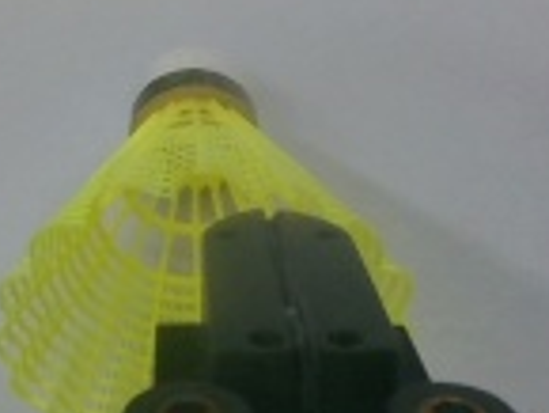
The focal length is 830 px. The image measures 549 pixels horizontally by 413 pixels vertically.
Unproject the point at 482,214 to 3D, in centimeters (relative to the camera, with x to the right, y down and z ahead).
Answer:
(4.2, 0.2, 17.3)

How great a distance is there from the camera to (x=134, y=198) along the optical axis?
0.166 meters

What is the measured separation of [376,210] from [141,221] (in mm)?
49

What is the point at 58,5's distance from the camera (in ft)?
0.722

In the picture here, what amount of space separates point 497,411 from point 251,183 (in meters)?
0.089

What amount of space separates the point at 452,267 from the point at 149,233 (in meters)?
0.061

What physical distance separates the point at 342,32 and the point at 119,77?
0.056 m

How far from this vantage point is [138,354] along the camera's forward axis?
0.150 meters

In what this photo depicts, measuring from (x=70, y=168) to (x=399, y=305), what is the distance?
3.21 inches

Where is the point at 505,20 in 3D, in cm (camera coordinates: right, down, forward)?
(5.4, -4.4, 20.1)

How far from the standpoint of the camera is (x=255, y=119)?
0.571ft

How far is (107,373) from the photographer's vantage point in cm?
14.7

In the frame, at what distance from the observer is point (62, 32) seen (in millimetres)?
214

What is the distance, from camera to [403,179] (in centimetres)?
17.9

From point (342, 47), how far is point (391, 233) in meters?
0.053

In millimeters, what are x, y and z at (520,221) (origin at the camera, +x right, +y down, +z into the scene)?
(49, 3, 171)

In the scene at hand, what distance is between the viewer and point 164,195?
6.44 inches

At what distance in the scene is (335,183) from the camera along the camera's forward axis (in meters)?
0.180
